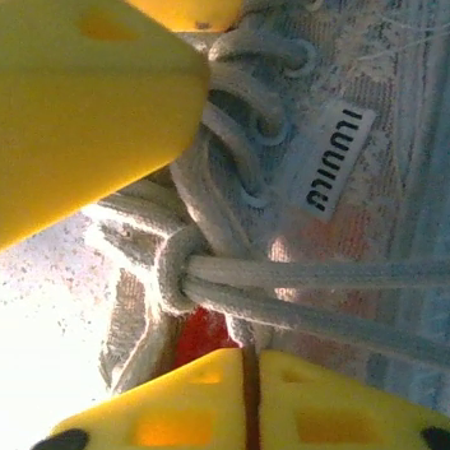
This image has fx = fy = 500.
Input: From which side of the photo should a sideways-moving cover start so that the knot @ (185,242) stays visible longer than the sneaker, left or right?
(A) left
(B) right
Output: (B) right
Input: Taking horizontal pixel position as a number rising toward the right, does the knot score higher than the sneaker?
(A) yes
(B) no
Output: (B) no
